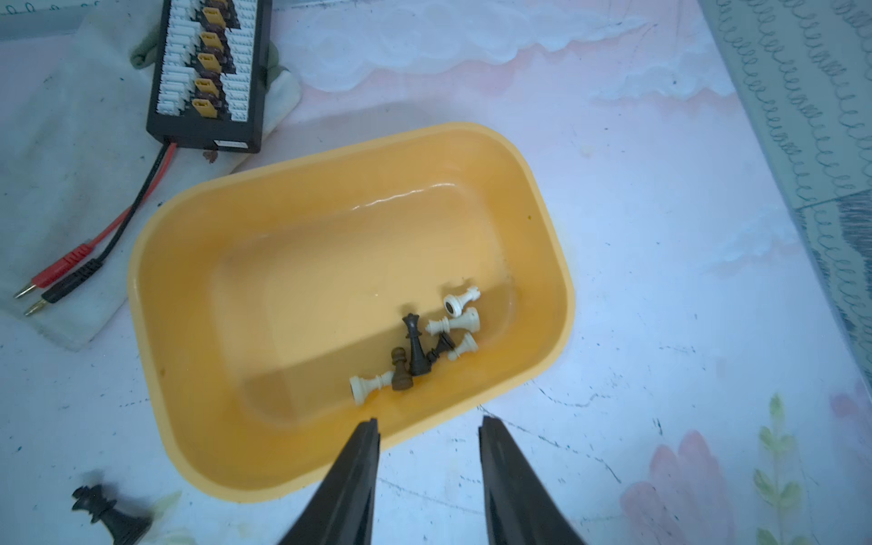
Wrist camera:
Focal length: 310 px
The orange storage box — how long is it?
242 mm

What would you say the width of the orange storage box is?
163 mm

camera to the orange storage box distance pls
230 mm

